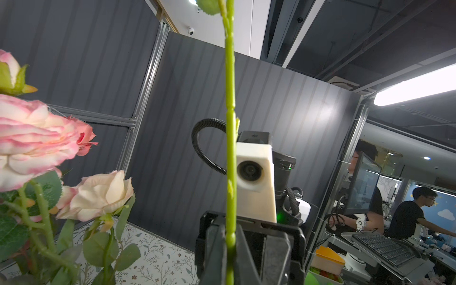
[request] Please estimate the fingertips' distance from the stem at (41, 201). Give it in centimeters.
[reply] 17.4
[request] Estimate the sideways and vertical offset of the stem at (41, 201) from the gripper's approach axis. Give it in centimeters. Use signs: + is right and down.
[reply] [-16.8, 2.1]
